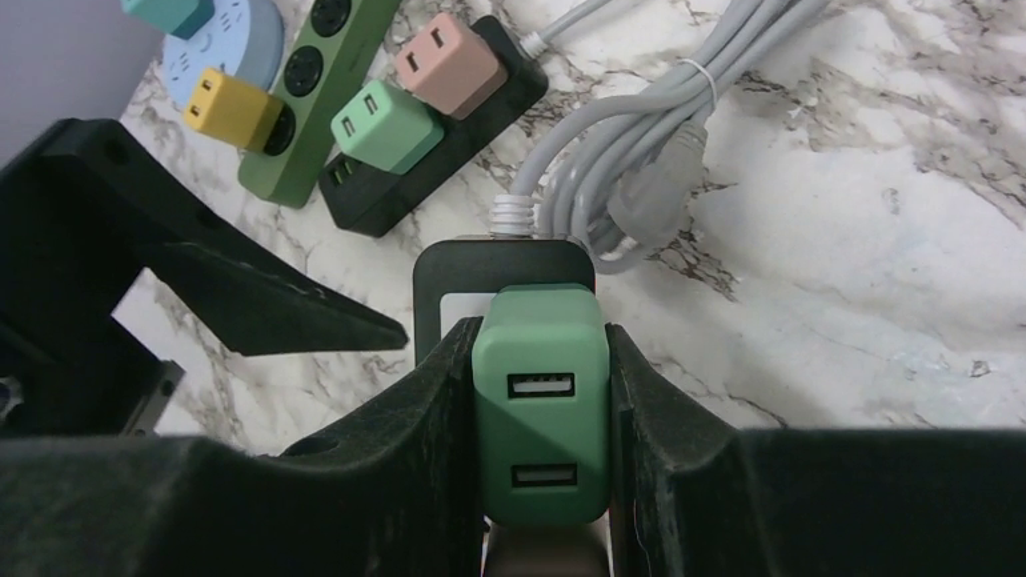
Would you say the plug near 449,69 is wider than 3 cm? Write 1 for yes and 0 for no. 1
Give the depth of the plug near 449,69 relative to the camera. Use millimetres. about 290 mm
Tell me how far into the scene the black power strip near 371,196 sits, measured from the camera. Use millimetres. about 353 mm
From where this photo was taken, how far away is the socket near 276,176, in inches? about 15.6 in
